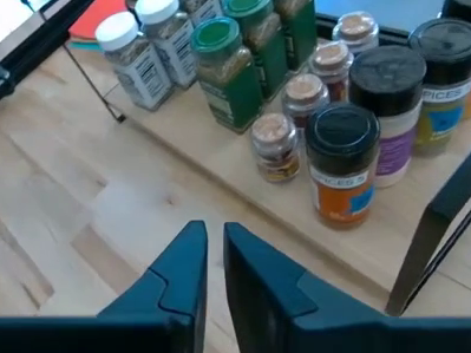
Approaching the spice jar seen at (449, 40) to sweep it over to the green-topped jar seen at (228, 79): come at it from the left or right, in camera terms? right
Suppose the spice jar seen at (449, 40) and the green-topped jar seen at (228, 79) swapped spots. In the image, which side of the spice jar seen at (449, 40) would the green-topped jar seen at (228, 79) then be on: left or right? right
